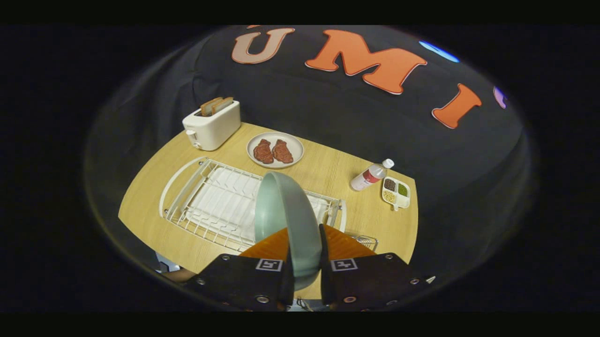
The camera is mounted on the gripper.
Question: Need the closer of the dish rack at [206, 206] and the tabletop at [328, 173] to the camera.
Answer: dish rack

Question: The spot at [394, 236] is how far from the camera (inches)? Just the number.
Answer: 18.2

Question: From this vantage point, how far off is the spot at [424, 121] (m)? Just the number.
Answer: 0.430

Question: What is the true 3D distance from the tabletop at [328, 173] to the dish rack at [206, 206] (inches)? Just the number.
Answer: 16.1

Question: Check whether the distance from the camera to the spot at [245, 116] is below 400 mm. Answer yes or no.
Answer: No

